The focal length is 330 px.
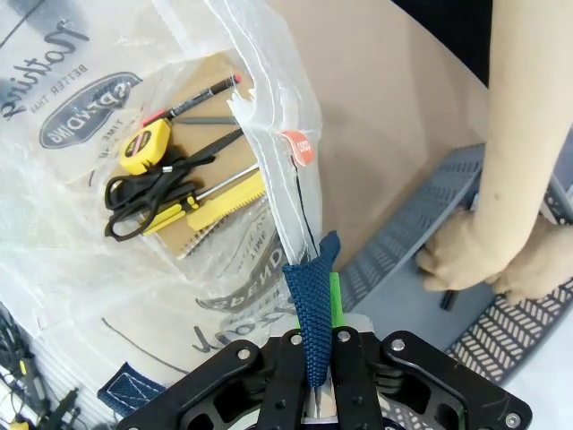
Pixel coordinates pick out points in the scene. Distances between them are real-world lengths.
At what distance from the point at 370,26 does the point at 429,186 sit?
8.12 inches

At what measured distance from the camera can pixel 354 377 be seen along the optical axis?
8.4 cm

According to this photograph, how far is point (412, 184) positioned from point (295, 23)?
23.9 centimetres

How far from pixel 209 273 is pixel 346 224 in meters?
0.169

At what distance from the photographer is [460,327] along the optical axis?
38.9cm

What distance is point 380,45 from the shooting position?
34.1cm

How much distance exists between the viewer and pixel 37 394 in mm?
381

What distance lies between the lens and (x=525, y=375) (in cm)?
40.6

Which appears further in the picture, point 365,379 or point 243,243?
point 243,243

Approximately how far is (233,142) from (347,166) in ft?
0.433

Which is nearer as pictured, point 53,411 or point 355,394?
point 355,394

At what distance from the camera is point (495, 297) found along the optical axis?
0.388 meters

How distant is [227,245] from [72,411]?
43.7 cm

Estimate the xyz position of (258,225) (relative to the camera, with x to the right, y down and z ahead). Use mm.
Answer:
(-38, 4, 368)

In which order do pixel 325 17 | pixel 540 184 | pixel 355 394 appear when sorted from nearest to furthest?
pixel 355 394, pixel 540 184, pixel 325 17

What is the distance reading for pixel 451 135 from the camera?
0.354 meters

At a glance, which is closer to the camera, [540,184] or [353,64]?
[540,184]

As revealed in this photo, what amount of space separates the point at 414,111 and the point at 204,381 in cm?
36.2

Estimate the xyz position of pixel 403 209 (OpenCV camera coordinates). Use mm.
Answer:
(128, -14, 358)

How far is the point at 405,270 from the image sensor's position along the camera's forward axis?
14.77 inches

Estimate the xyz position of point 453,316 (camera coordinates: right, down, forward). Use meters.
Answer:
(0.216, 0.127, 0.386)

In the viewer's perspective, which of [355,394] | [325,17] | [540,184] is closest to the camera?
[355,394]

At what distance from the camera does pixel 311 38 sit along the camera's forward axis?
34.4 cm
